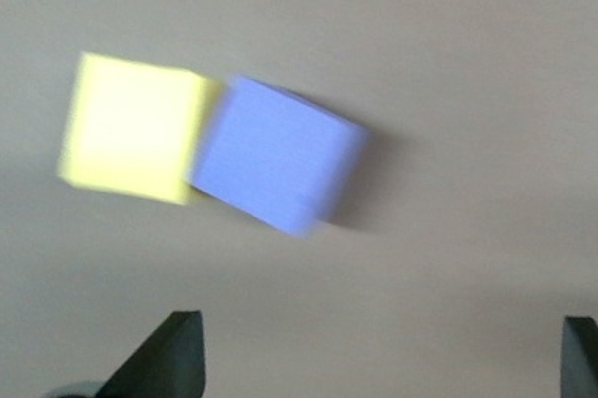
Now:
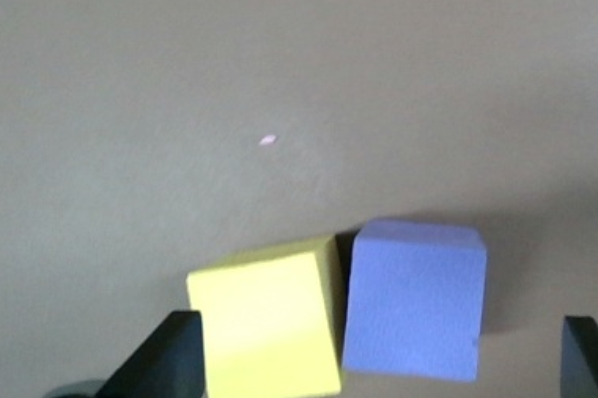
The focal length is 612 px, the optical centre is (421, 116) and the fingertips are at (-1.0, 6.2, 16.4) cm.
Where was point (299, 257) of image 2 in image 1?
[186, 74]
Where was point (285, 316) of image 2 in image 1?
[155, 121]
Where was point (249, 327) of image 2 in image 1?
[122, 120]
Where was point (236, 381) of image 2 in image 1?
[97, 164]
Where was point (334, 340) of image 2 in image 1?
[187, 157]
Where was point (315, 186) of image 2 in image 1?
[240, 40]
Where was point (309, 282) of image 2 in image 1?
[186, 100]
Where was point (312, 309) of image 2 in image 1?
[179, 123]
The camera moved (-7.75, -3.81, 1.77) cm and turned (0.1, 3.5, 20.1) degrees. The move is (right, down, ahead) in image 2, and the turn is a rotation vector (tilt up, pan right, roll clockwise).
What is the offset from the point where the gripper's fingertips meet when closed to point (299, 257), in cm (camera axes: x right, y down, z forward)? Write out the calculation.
Match in image 1: (186, 74)
Lens distortion: small
With the camera's turn undone = (186, 74) rotated by (-0.1, -3.5, -20.1) degrees = (143, 166)
Parallax in x = 143 − 299 = -156 px
Pixels from centre = 143 − 421 = -278 px
Depth = (focal length × move right − pixels from centre × move ahead) / parallax = (612 × (-7.75) − (-278) × 1.77) / (-156) = (-4743 − (-492.06)) / (-156) = -4250.94 / (-156) = 27.2 cm
Right of the camera = (x − centre x) × depth / focal length = (299 − 421) × 27.2 / 612 = -5.4 cm
Down from the camera = (y − centre y) × depth / focal length = (257 − 116) × 27.2 / 612 = 6.3 cm
Offset = (right, down, depth) − fingertips = (-5.4, 6.3, 27.2) − (-1.0, 6.2, 16.4) = (-4.4, 0.1, 10.8) cm
Between the fingers? no
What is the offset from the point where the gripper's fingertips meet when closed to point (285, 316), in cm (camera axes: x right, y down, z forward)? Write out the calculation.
Match in image 1: (155, 121)
Lens distortion: small
With the camera's turn undone = (155, 121) rotated by (-0.1, -3.5, -20.1) degrees = (129, 223)
Parallax in x = 129 − 285 = -156 px
Pixels from centre = 129 − 421 = -292 px
Depth = (focal length × move right − pixels from centre × move ahead) / parallax = (612 × (-7.75) − (-292) × 1.77) / (-156) = (-4743 − (-516.84)) / (-156) = -4226.16 / (-156) = 27.1 cm
Right of the camera = (x − centre x) × depth / focal length = (285 − 421) × 27.1 / 612 = -6.0 cm
Down from the camera = (y − centre y) × depth / focal length = (316 − 116) × 27.1 / 612 = 8.9 cm
Offset = (right, down, depth) − fingertips = (-6.0, 8.9, 27.1) − (-1.0, 6.2, 16.4) = (-5.0, 2.7, 10.7) cm
Between the fingers? no
